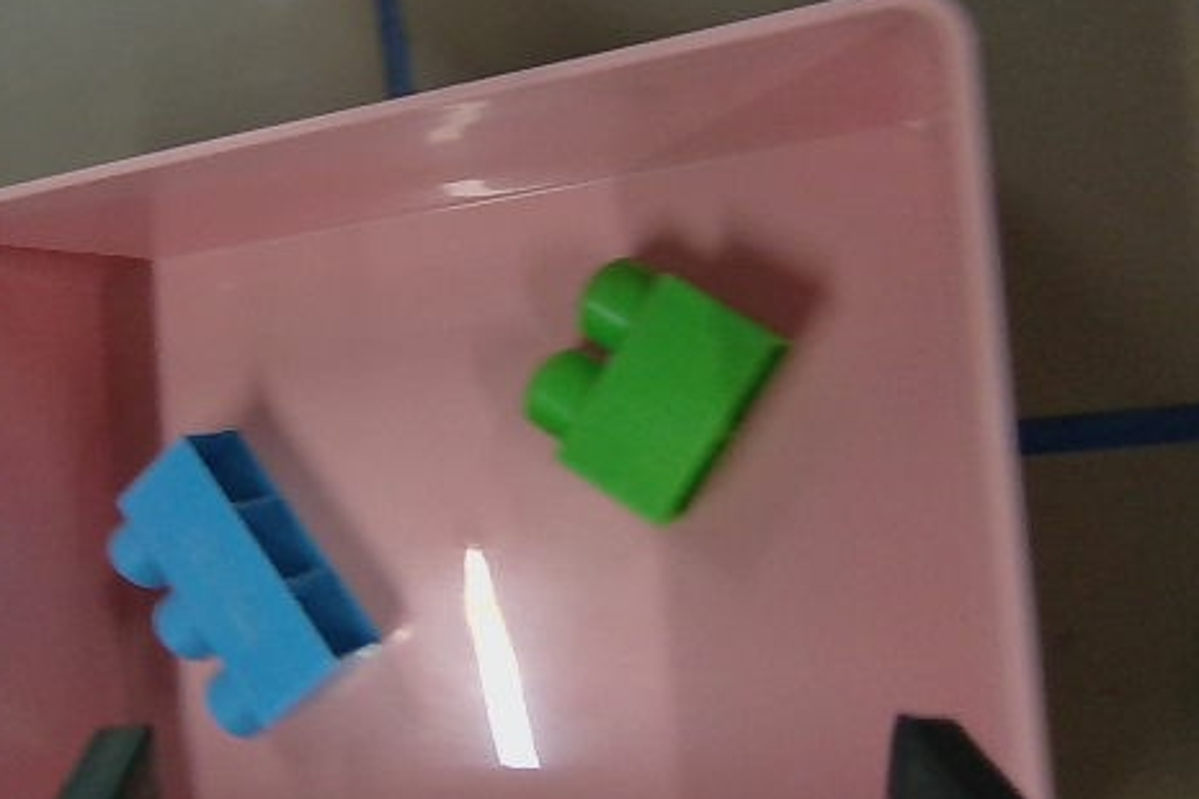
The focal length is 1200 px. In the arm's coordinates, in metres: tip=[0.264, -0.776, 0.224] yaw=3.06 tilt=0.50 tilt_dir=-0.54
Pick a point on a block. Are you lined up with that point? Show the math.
Block: pixel (259, 601)
Where the gripper would land: (799, 574)
Gap right in the picture ≈ -0.165 m
Gap up in the picture ≈ -0.009 m
Picture right, in the arm's axes = (cos(yaw), sin(yaw)) = (cos(3.06), sin(3.06)) = (-0.997, 0.082)
Picture up, in the arm's axes = (-sin(yaw), cos(yaw)) = (-0.082, -0.997)
Move = gap right × picture right + gap up × picture up = -0.165 × (-0.997, 0.082) + (-0.009) × (-0.082, -0.997) = (0.165, -0.005) m
Target = tip + move = (0.264, -0.776) + (0.165, -0.005) = (0.429, -0.781) m
Length of the move = √(0.165² + (-0.005)²) = 0.165 m
Lined up (within 0.02 m)? 0.165 ≥ 0.02, so no
